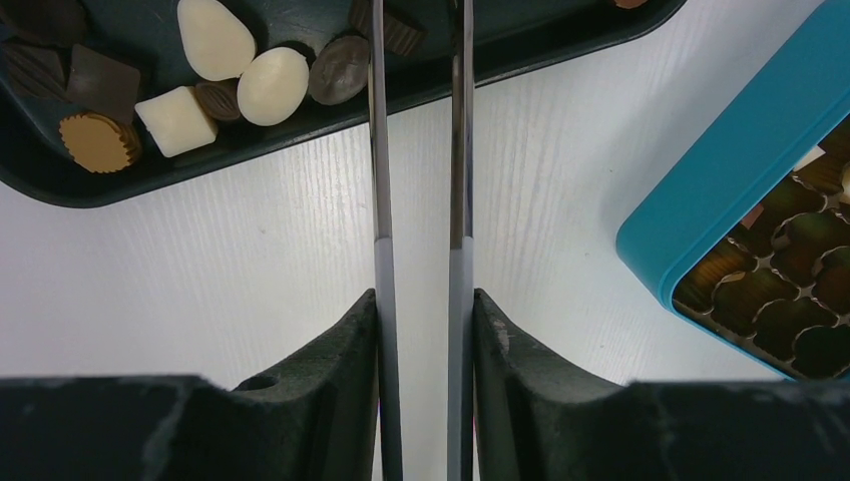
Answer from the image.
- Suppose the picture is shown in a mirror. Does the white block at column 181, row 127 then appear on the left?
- No
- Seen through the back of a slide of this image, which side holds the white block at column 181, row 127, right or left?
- Right
